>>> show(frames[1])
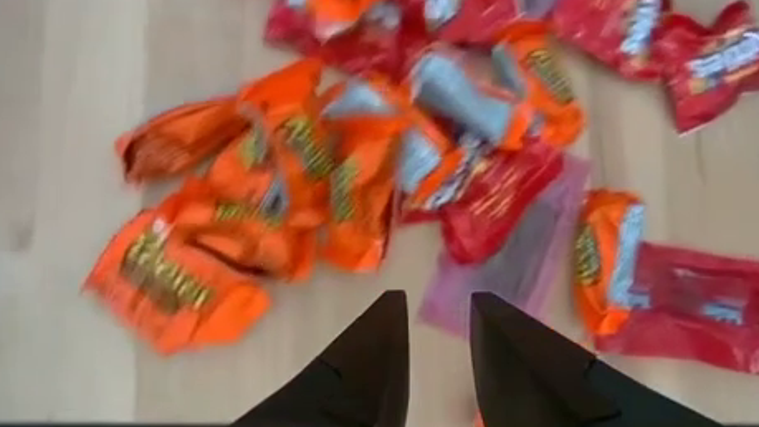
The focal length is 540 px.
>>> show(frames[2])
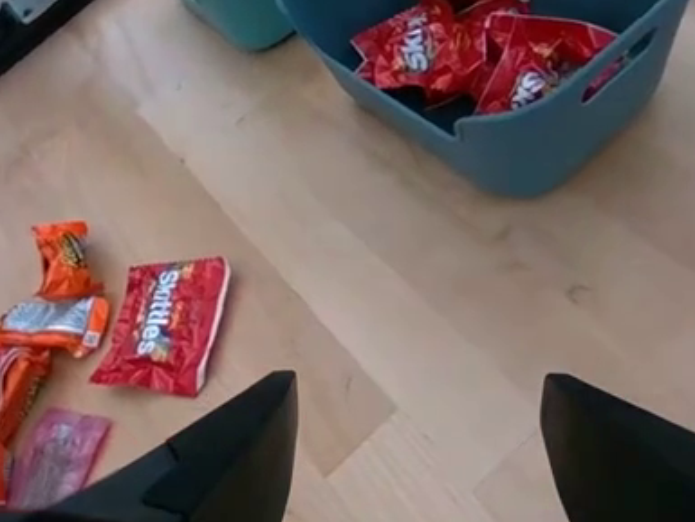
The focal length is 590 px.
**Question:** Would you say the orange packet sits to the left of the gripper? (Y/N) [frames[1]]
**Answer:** N

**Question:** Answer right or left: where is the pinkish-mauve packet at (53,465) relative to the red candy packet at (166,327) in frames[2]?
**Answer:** Left

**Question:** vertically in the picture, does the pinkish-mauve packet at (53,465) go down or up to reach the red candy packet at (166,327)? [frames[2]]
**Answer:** Up

